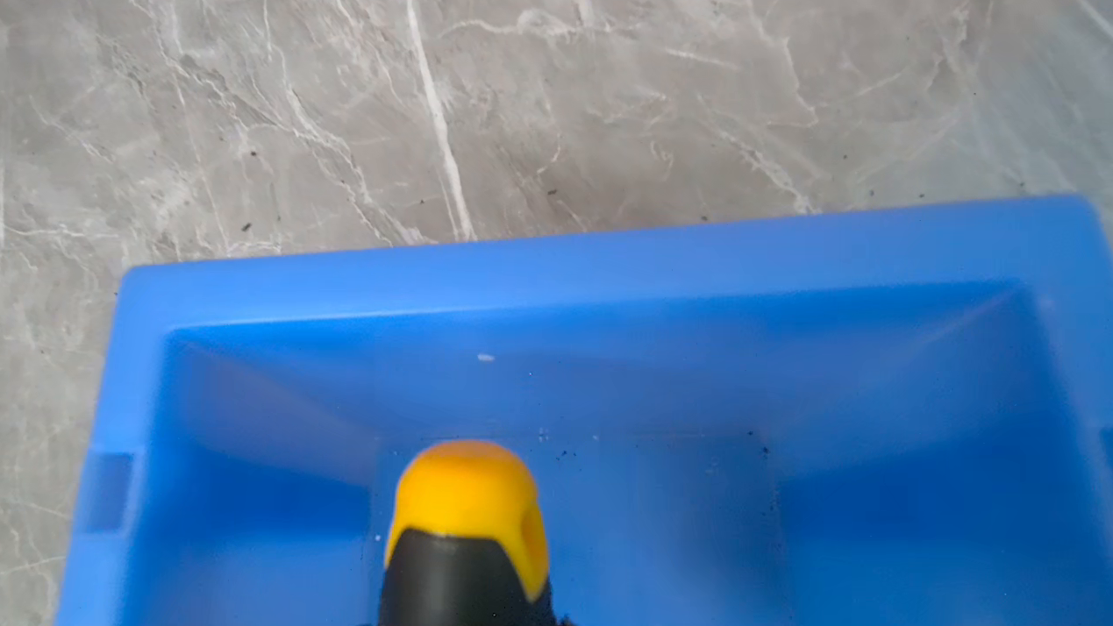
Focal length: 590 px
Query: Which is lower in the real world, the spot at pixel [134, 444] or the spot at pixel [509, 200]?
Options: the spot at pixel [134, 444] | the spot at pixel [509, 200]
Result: the spot at pixel [509, 200]
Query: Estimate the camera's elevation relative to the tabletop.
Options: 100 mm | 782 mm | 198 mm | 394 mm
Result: 198 mm
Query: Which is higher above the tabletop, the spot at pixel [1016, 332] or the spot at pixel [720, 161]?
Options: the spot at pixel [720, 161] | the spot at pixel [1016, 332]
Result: the spot at pixel [1016, 332]
